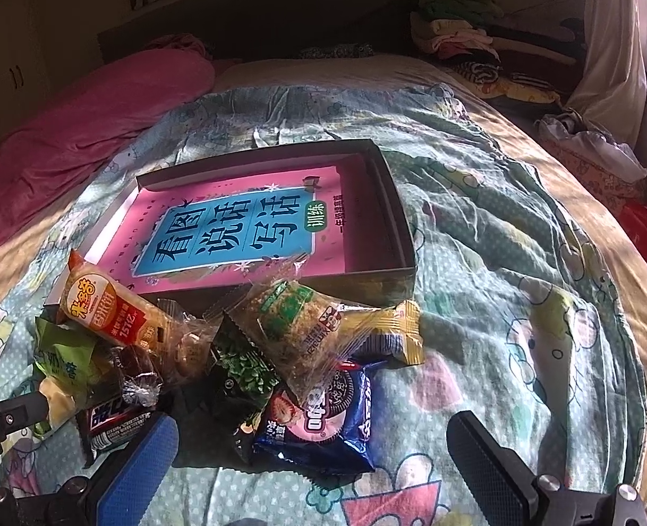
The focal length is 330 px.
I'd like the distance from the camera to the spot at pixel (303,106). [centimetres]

~57.3 cm

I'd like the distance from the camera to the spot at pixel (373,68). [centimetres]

~107.5 cm

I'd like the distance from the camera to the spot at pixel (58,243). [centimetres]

~33.4 cm

